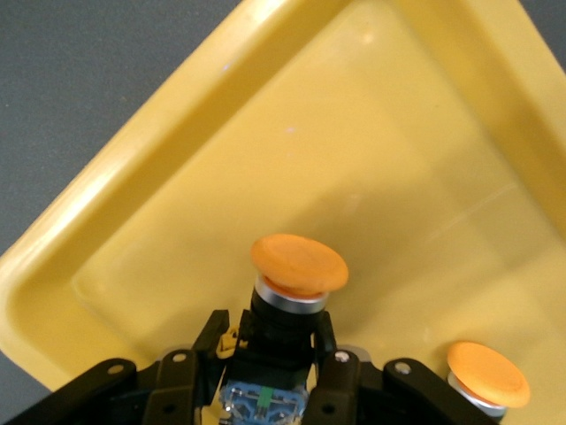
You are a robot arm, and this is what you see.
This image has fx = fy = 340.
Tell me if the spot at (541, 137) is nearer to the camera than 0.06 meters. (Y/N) N
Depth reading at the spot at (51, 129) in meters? ~0.167 meters
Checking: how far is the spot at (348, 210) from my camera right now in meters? ~0.172 meters
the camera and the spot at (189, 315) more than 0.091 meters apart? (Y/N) Y
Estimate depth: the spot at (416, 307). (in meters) ~0.187 meters
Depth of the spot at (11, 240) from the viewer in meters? ~0.184 meters
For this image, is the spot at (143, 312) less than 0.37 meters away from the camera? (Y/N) Y
